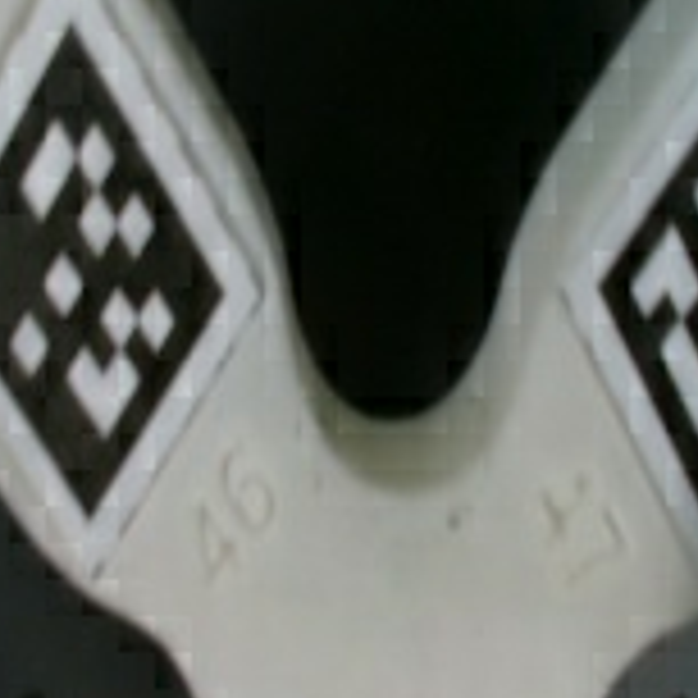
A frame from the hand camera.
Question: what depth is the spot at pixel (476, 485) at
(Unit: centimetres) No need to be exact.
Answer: I'd say 7 centimetres.

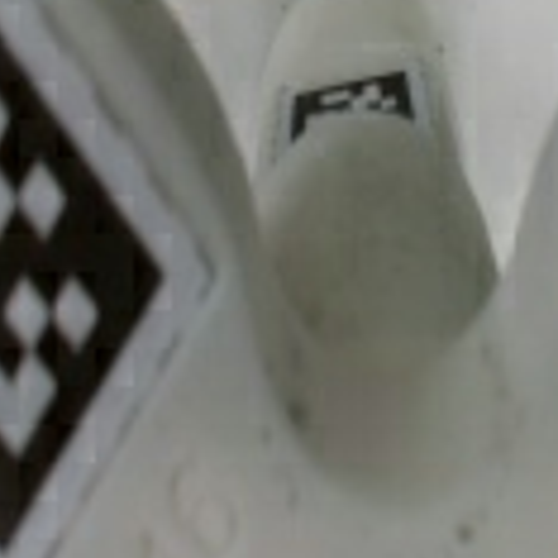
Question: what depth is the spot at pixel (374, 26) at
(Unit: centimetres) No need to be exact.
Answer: I'd say 15 centimetres.

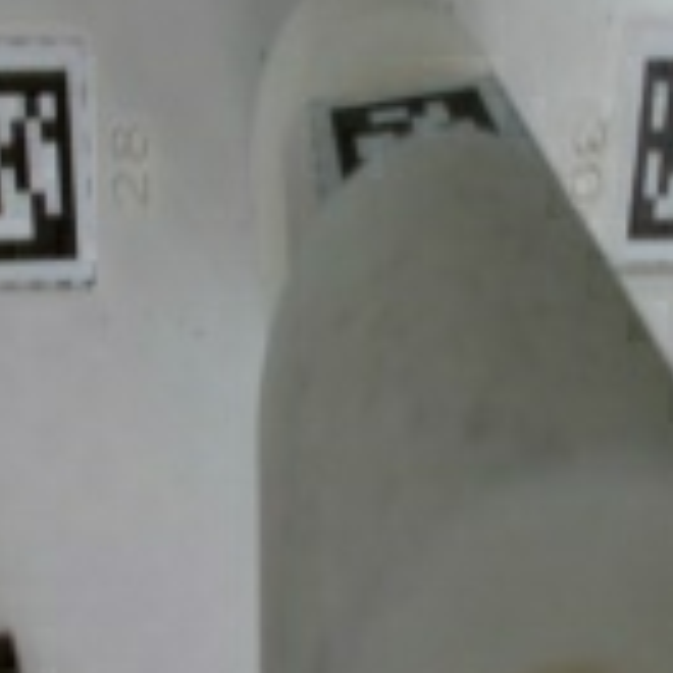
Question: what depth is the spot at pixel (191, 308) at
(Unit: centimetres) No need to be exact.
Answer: I'd say 15 centimetres.

